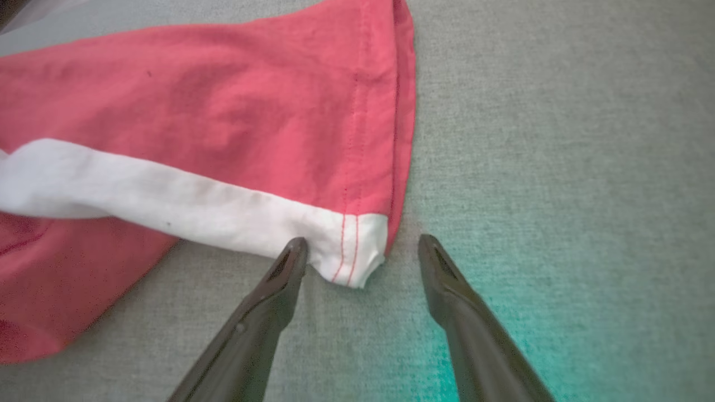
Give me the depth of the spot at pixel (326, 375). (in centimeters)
9.8 cm
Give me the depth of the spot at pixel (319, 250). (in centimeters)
10.1 cm
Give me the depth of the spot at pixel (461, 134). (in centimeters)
11.9 cm
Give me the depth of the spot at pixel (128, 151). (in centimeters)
9.1 cm
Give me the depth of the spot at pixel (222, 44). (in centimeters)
10.5 cm
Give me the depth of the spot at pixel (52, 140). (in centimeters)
8.7 cm
